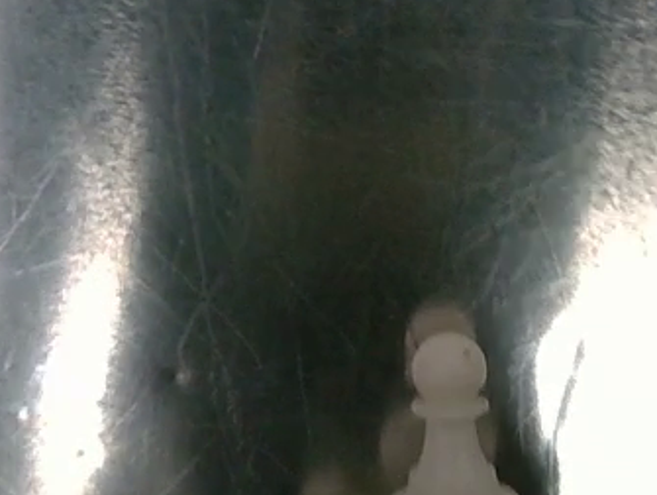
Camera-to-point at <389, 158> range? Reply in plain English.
Depth: 83 mm.
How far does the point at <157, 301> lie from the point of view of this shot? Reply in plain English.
Its depth is about 87 mm.
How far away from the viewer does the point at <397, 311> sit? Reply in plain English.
It's roughly 87 mm from the lens.
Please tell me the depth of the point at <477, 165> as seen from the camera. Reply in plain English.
Around 83 mm.
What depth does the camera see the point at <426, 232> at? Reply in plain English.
85 mm or so.
